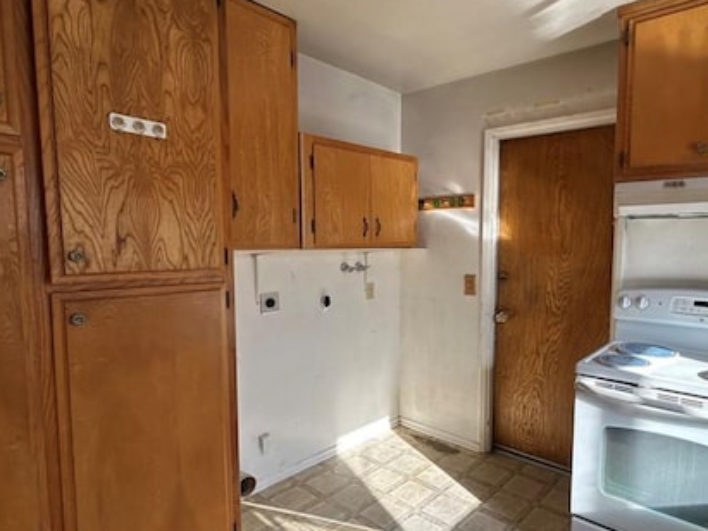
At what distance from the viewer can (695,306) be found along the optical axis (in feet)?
5.91

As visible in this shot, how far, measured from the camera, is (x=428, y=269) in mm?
3053

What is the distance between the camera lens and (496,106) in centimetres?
263

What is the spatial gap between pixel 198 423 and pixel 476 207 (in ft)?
6.27

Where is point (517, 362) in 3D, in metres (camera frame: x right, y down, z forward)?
(1.05, 0.62, 2.71)

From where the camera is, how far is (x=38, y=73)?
4.71 ft

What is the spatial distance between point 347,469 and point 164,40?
91.8 inches

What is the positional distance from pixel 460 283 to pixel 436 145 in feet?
3.04

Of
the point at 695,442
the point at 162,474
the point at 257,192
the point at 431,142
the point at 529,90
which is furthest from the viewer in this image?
the point at 431,142

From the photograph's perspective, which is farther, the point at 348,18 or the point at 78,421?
the point at 348,18

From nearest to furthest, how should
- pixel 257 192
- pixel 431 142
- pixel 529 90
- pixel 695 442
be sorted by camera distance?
pixel 695 442 < pixel 257 192 < pixel 529 90 < pixel 431 142

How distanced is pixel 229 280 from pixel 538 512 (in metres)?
1.89

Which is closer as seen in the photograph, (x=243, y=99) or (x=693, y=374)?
(x=693, y=374)

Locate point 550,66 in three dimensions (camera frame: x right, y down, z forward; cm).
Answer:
(110, -110, 238)

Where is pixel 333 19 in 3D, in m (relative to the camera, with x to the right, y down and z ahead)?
(-0.07, -1.13, 2.15)

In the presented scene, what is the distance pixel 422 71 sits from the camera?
2710mm

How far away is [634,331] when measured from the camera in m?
1.99

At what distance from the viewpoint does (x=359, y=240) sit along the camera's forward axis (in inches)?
98.9

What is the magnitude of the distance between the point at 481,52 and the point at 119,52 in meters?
1.71

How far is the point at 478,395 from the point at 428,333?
540mm

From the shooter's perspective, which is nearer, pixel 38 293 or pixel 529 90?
pixel 38 293

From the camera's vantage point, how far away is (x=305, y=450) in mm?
2767

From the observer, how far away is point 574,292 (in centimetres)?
243
